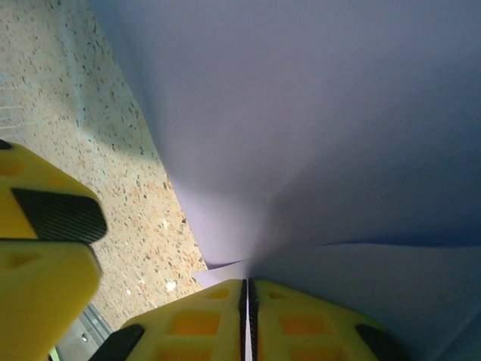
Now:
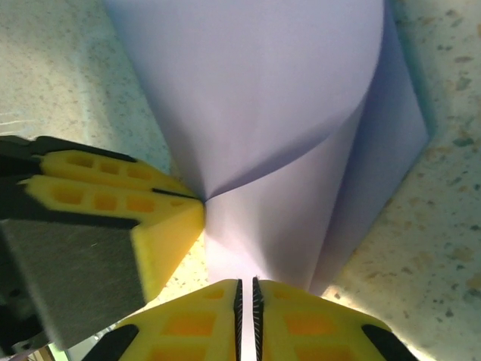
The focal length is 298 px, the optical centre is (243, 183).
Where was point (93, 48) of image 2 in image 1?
[94, 32]
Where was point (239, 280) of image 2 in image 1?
on the gripper
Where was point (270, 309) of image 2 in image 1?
on the gripper
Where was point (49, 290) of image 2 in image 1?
out of view
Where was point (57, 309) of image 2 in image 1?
out of view
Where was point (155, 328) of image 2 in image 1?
on the gripper
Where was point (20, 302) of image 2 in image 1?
out of view
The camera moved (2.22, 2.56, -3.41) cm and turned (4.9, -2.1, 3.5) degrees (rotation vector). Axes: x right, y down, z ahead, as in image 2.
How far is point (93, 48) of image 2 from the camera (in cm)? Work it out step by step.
In image 1: (94, 32)
Lens distortion: small
With the camera's turn undone = (94, 32) rotated by (-4.9, 2.1, -3.5) degrees = (105, 73)
Parallax in y = 73 - 48 = 25 px
Pixels from centre = 73 - 183 = -110 px
Depth = (focal length * move down - pixels from centre * move ahead) / parallax = (298 * 2.56 - (-110) * (-3.41)) / 25 = (762.88 - 375.1) / 25 = 387.78 / 25 = 15.5 cm
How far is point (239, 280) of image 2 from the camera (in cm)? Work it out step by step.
In image 1: it moves with the camera, so can't triangulate
Estimated depth: about 8.8 cm
